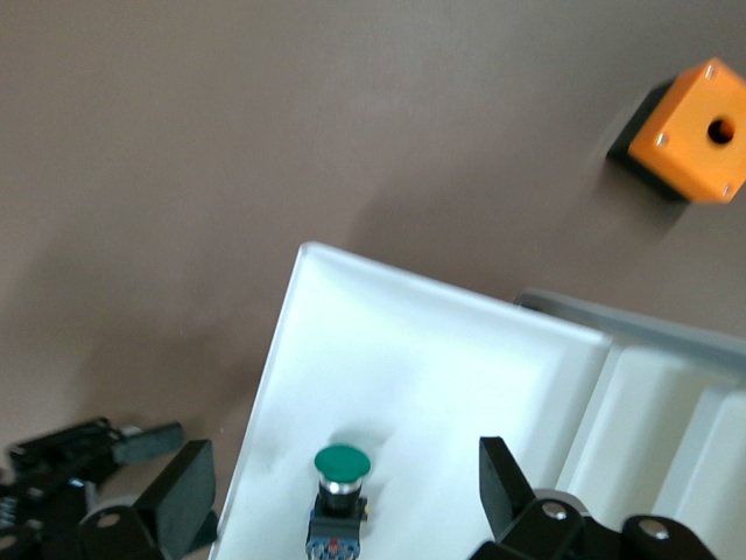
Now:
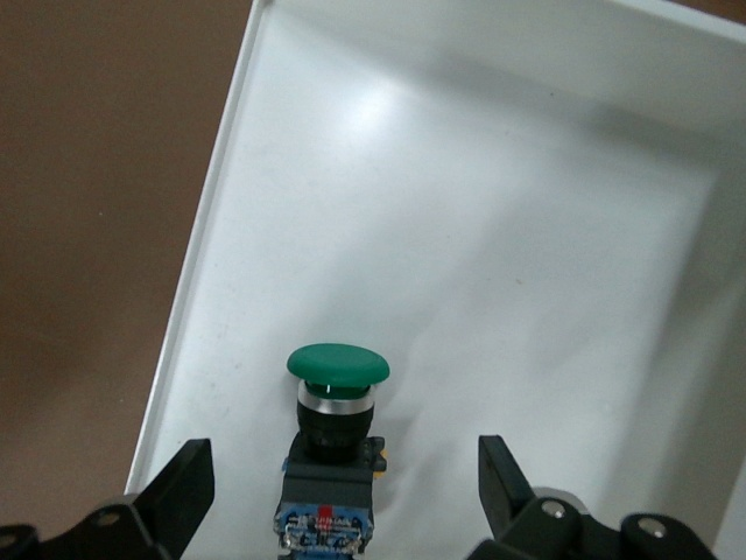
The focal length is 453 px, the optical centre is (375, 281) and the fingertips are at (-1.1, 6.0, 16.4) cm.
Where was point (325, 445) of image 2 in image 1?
[334, 508]
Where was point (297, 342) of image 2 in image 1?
[320, 447]
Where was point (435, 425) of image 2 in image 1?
[397, 489]
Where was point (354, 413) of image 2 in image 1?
[350, 492]
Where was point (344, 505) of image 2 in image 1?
[344, 538]
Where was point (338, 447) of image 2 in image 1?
[341, 509]
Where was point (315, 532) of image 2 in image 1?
[328, 553]
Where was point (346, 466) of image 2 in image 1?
[345, 517]
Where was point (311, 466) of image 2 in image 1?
[326, 518]
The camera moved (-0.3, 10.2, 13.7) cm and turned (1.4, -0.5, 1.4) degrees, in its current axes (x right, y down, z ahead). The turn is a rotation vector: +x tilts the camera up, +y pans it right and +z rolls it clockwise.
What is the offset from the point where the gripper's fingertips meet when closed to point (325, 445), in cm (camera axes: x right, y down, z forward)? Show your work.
In image 1: (334, 508)
Lens distortion: small
With the camera's turn undone = (334, 508) rotated by (-1.4, 0.5, -1.4) degrees = (343, 523)
Parallax in y = 523 − 445 = 78 px
Pixels from centre = 523 − 281 = 242 px
Depth = (focal length × move down − pixels from centre × move ahead) / parallax = (453 × 10.2 − 242 × 13.7) / 78 = (4620.6 − 3315.4) / 78 = 1305.2 / 78 = 16.7 cm
Right of the camera = (x − centre x) × depth / focal length = (325 − 375) × 16.7 / 453 = -1.8 cm
Down from the camera = (y − centre y) × depth / focal length = (445 − 281) × 16.7 / 453 = 6.0 cm
From the fingertips = (right, down, depth) − fingertips = (-1.8, 6.0, 16.7) − (-1.1, 6.0, 16.4) = (-0.7, 0.0, 0.3) cm
If I closed now, would that point be between the fingertips? yes
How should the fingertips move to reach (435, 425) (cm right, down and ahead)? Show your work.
In image 1: (397, 489)
Lens distortion: small
With the camera's turn undone = (397, 489) rotated by (-1.4, 0.5, -1.4) degrees = (407, 502)
Parallax in y = 502 − 425 = 77 px
Pixels from centre = 502 − 281 = 221 px
Depth = (focal length × move down − pixels from centre × move ahead) / parallax = (453 × 10.2 − 221 × 13.7) / 77 = (4620.6 − 3027.7) / 77 = 1592.9 / 77 = 20.7 cm
Right of the camera = (x − centre x) × depth / focal length = (435 − 375) × 20.7 / 453 = 2.7 cm
Down from the camera = (y − centre y) × depth / focal length = (425 − 281) × 20.7 / 453 = 6.6 cm
From the fingertips = (right, down, depth) − fingertips = (2.7, 6.6, 20.7) − (-1.1, 6.0, 16.4) = (3.8, 0.6, 4.3) cm
If I closed now, would that point be between the fingertips? no
